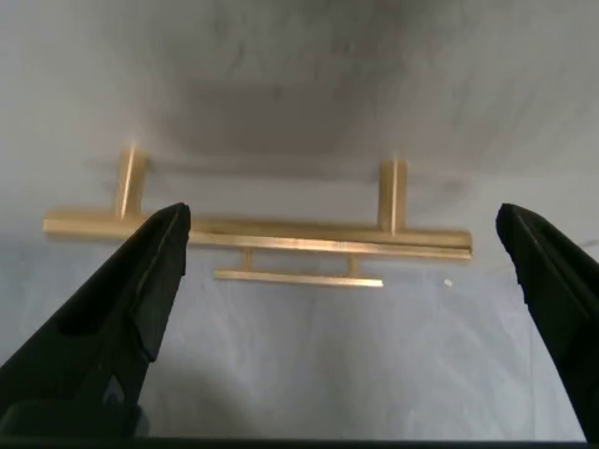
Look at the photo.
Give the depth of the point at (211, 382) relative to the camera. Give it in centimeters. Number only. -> 52.0
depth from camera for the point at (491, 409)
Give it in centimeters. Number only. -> 49.2
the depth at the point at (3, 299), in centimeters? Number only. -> 56.1
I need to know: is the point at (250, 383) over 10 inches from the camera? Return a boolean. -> True
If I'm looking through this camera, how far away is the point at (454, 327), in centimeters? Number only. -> 51.5
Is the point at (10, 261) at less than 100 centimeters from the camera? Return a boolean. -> True
